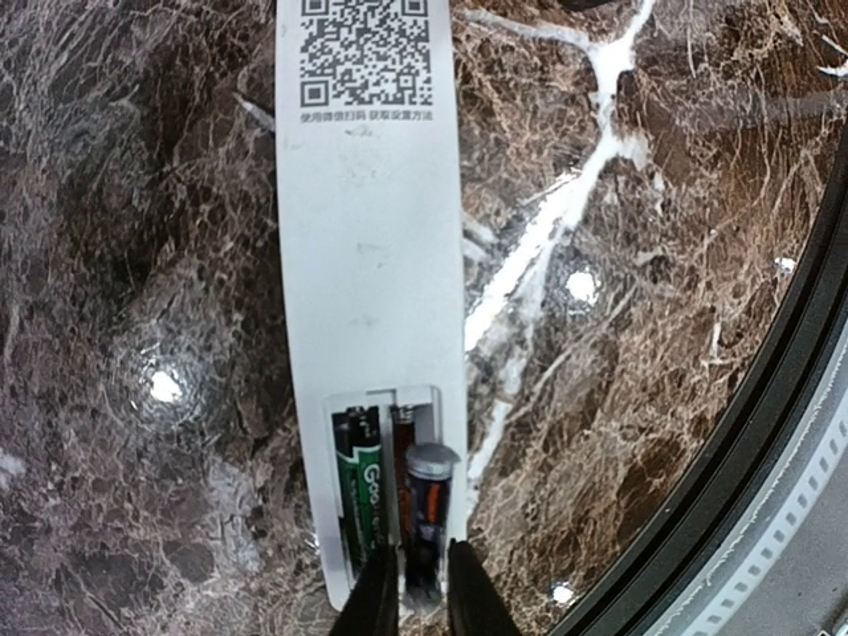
Input: what's the in-plane offset to the green battery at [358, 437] from the tool tip's line
[cm]
Output: 1.4 cm left, then 2.7 cm up
Input: Estimate how much forward motion is left before the fingertips draw even with the green battery. [cm]
Output: 1.1 cm
